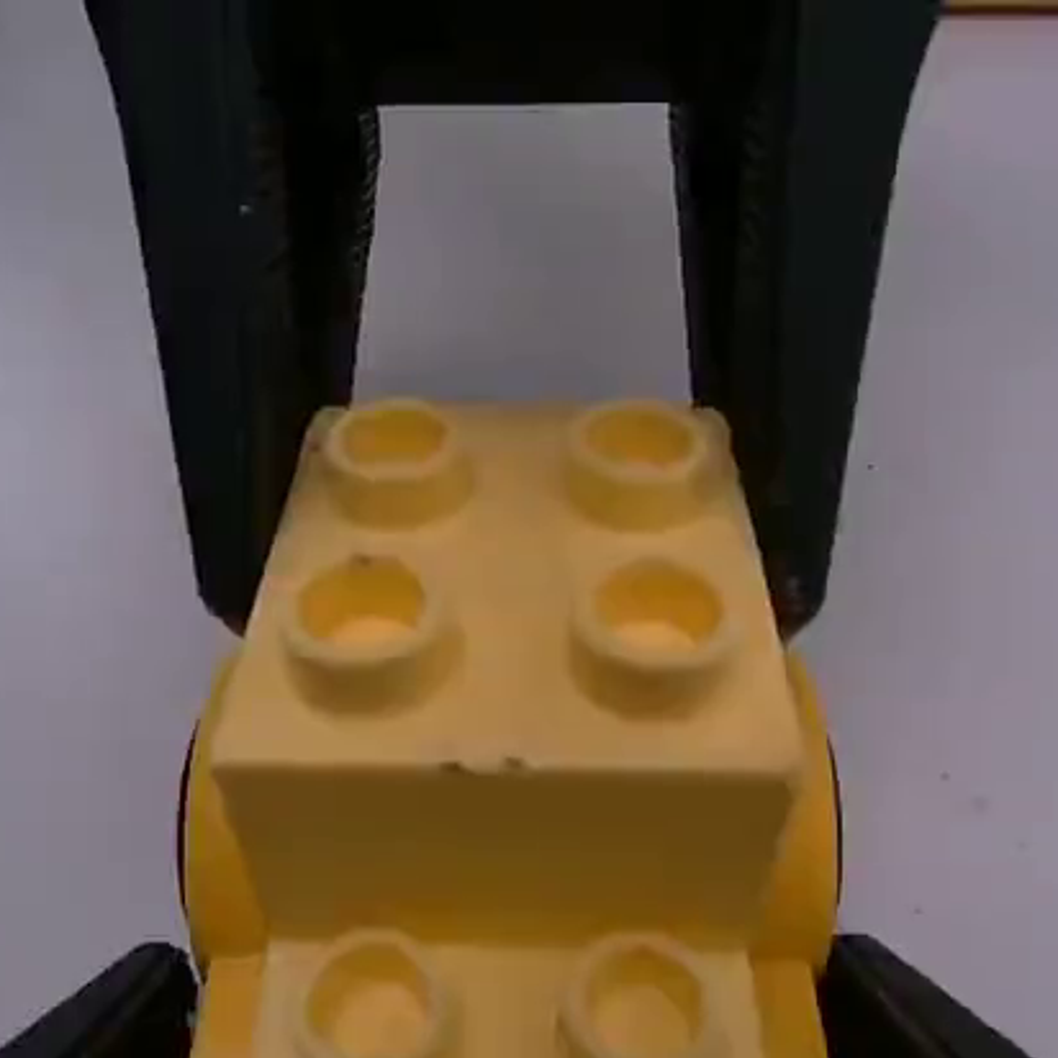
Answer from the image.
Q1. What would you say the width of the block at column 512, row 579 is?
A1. About 3.4cm.

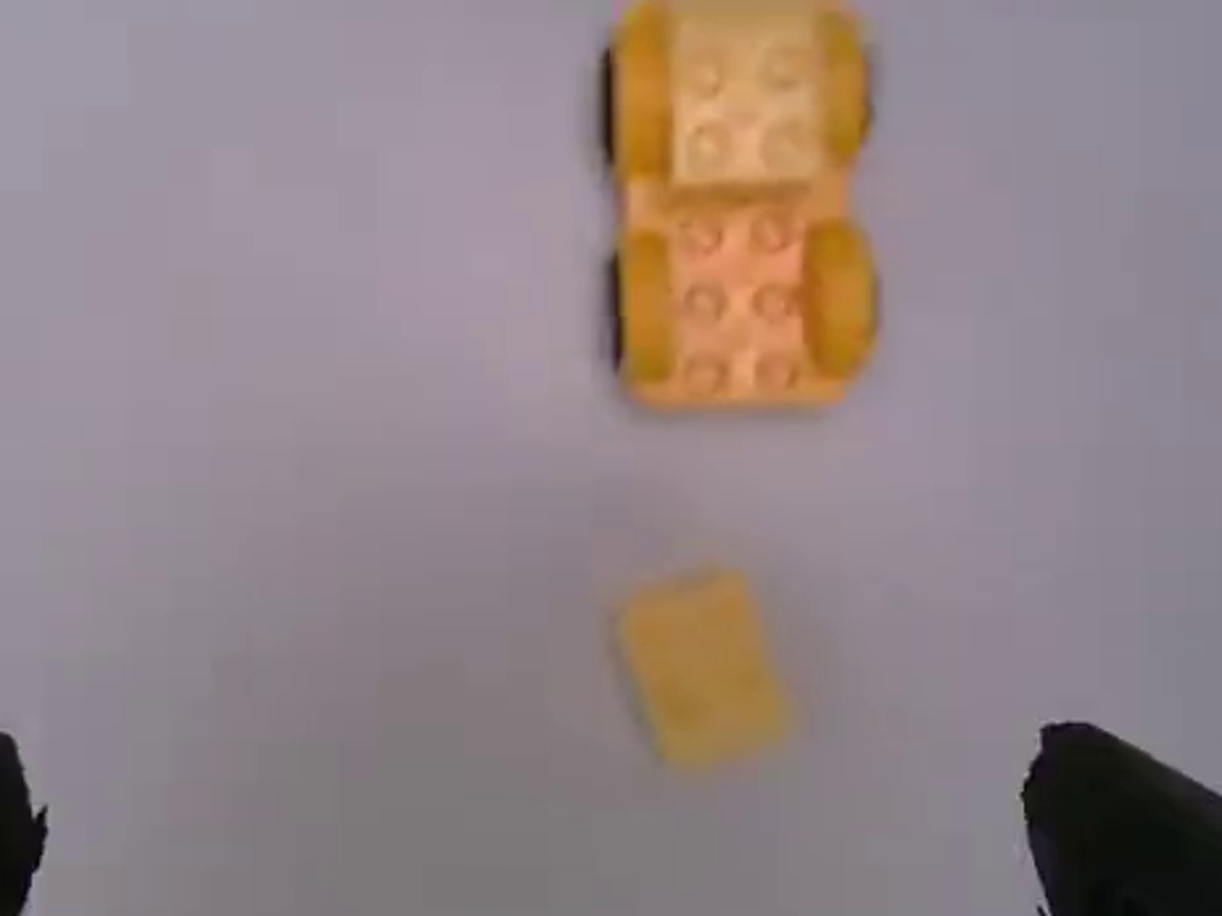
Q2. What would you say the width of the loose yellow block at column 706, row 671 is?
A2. About 3.3cm.

